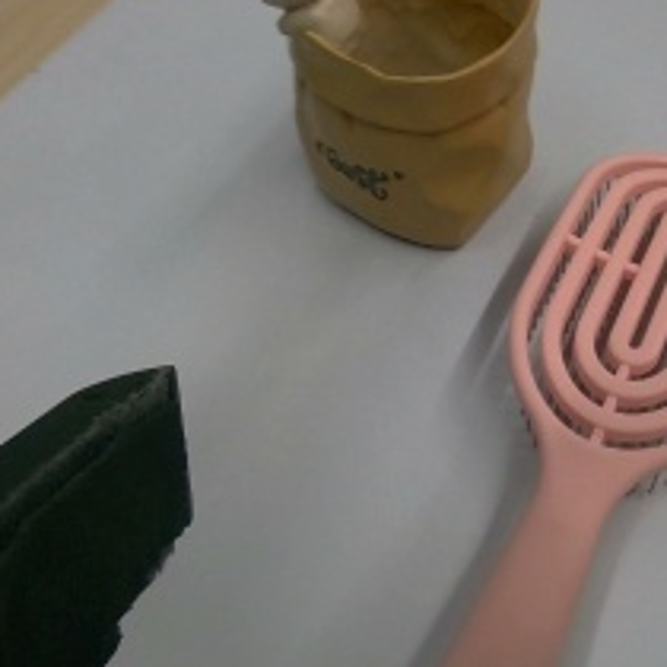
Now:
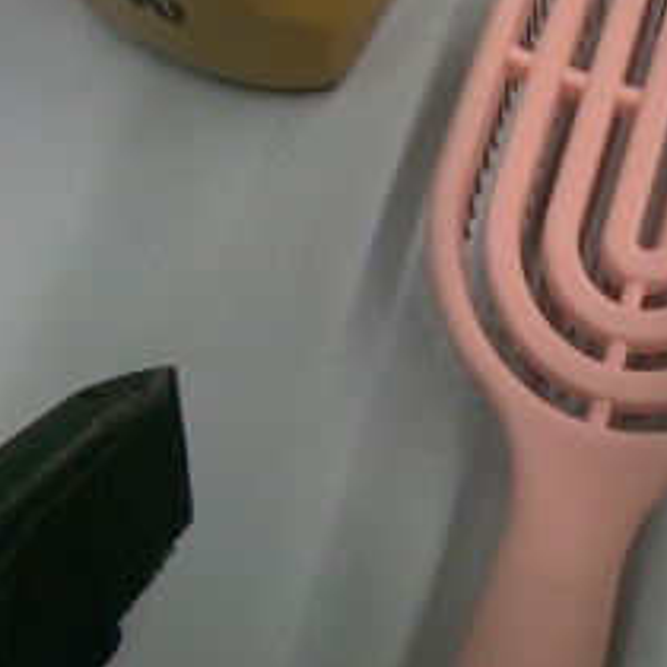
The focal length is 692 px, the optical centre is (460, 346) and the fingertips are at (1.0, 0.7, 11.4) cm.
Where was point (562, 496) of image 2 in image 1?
[569, 480]
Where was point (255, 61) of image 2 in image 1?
[417, 226]
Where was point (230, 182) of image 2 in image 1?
[385, 294]
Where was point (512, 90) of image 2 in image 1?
[566, 260]
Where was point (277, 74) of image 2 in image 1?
[427, 236]
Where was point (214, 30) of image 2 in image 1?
[398, 206]
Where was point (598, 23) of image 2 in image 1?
[618, 230]
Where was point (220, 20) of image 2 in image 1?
[404, 201]
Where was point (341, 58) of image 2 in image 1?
[466, 232]
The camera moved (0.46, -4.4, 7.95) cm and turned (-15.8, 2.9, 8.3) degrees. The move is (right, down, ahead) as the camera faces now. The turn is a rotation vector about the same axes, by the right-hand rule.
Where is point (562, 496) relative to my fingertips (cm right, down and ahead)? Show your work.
Match in image 1: (569, 480)
Lens distortion: small
With the camera's turn undone = (569, 480) rotated by (15.8, -2.9, -8.3) degrees = (536, 273)
Disparity in y = 273 - 496 = -223 px
Pixels from centre = 273 - 346 = -73 px
Depth = (focal length * move down - pixels from centre * move ahead) / disparity = (692 * (-4.4) - (-73) * 7.95) / (-223) = (-3044.8 - (-580.35)) / (-223) = -2464.45 / (-223) = 11.1 cm
Right of the camera = (x - centre x) * depth / focal length = (562 - 460) * 11.1 / 692 = 1.6 cm
Down from the camera = (y - centre y) * depth / focal length = (496 - 346) * 11.1 / 692 = 2.4 cm
From the fingertips = (right, down, depth) - fingertips = (1.6, 2.4, 11.1) - (1.0, 0.7, 11.4) = (0.6, 1.7, -0.3) cm
Between the fingers? maybe
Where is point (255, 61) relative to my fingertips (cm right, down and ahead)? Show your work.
Match in image 1: (417, 226)
Lens distortion: small
With the camera's turn undone = (417, 226) rotated by (15.8, -2.9, -8.3) degrees = (343, 25)
Disparity in x = 343 - 255 = 88 px
Pixels from centre = 343 - 460 = -117 px
Depth = (focal length * move right - pixels from centre * move ahead) / disparity = (692 * 0.46 - (-117) * 7.95) / 88 = (318.32 - (-930.15)) / 88 = 1248.47 / 88 = 14.2 cm
Right of the camera = (x - centre x) * depth / focal length = (255 - 460) * 14.2 / 692 = -4.2 cm
Down from the camera = (y - centre y) * depth / focal length = (61 - 346) * 14.2 / 692 = -5.8 cm
From the fingertips = (right, down, depth) - fingertips = (-4.2, -5.8, 14.2) - (1.0, 0.7, 11.4) = (-5.2, -6.5, 2.8) cm
Between the fingers? no
